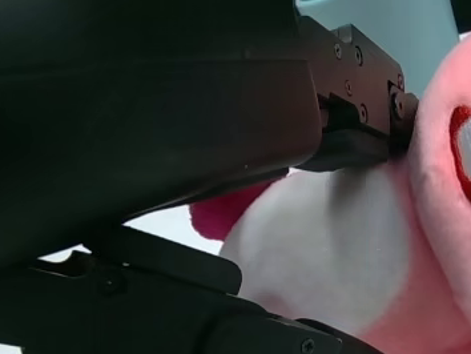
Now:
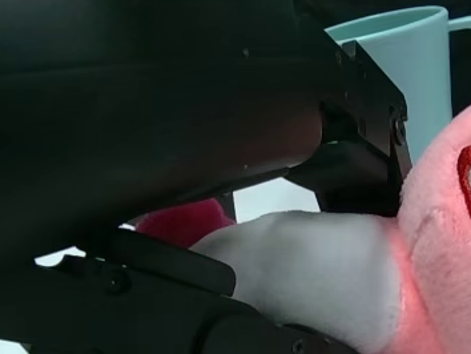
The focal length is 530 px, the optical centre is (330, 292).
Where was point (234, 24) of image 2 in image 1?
on the gripper
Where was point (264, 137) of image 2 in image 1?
on the gripper
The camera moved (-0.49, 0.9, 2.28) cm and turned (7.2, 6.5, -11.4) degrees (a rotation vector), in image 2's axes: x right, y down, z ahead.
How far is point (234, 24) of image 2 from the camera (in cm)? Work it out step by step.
In image 1: it moves with the camera, so can't triangulate
Depth: about 7.7 cm
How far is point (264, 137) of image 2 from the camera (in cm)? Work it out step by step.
In image 1: it moves with the camera, so can't triangulate
Depth: about 8.4 cm
